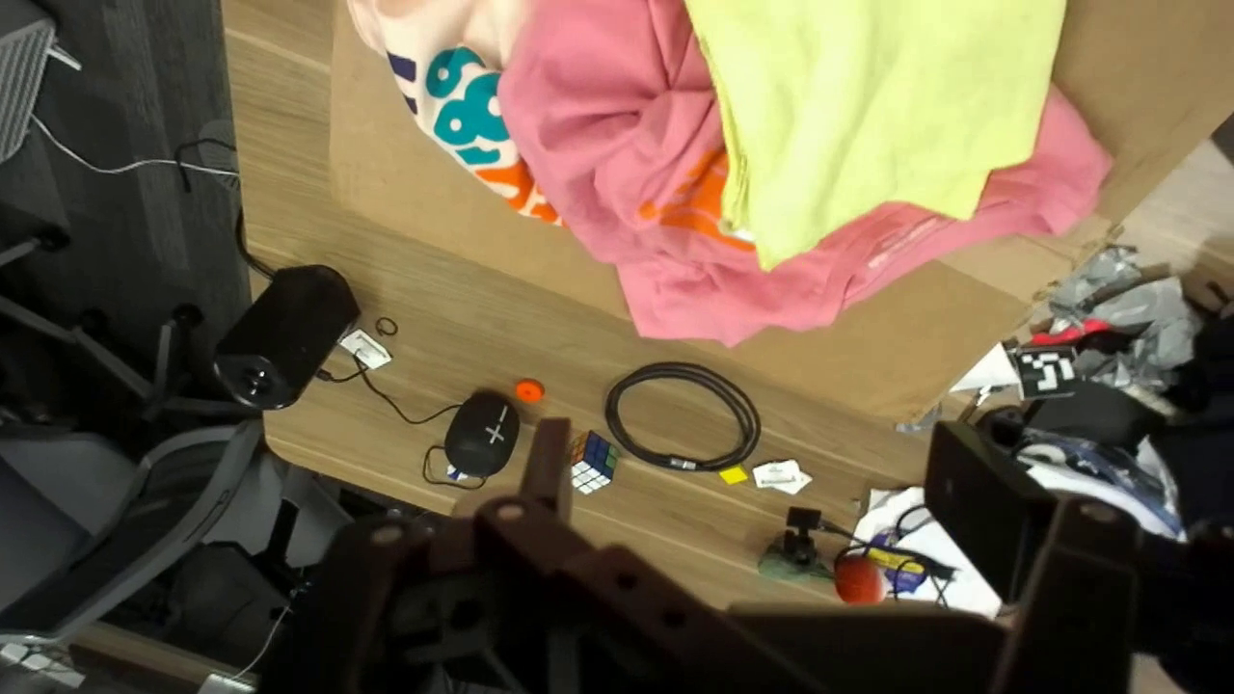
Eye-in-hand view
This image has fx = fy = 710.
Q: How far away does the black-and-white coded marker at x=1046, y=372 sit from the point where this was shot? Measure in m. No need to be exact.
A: Maybe 0.79 metres.
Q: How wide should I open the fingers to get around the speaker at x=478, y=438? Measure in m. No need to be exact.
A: Just about 0.09 metres.
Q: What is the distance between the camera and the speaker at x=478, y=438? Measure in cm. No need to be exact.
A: That's 97 centimetres.
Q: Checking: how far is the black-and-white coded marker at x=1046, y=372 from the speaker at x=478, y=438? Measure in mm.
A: ~698 millimetres
